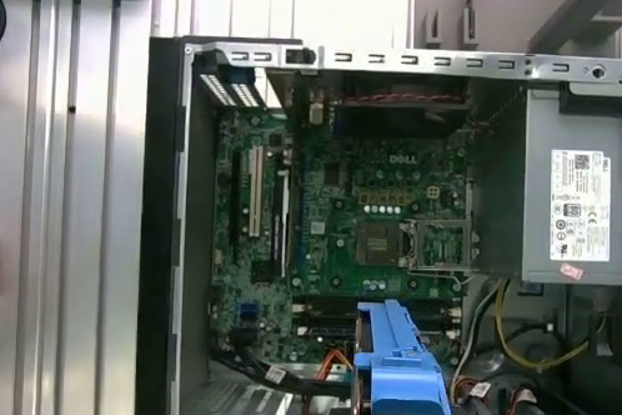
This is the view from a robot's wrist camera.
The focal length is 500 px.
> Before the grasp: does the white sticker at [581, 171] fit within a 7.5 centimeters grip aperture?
yes
